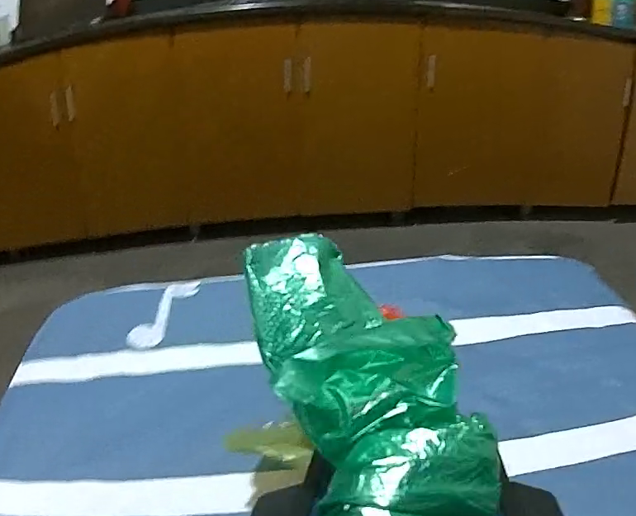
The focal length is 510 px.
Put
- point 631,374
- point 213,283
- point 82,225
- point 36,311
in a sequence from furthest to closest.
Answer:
1. point 82,225
2. point 36,311
3. point 213,283
4. point 631,374

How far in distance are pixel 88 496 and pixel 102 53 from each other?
1.467 m

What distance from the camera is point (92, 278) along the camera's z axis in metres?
1.559

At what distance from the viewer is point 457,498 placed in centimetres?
7.8

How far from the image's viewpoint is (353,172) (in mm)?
1638

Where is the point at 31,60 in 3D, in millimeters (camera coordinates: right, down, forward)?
(-937, -651, 1356)

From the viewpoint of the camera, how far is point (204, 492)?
0.874ft

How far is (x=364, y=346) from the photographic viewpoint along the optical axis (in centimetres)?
9.7

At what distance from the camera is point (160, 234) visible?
5.795 ft

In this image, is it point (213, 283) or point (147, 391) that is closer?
point (147, 391)

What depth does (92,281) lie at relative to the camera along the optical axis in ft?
5.047

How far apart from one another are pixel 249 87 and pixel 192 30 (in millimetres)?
260

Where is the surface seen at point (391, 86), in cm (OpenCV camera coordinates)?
(21.2, -53.8, 150.7)

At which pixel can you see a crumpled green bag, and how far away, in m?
(386, 441), 0.086 m

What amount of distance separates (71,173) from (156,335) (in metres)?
1.382

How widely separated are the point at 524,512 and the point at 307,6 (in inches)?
60.17

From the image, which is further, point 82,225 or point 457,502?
point 82,225

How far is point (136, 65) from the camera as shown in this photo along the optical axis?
1418mm
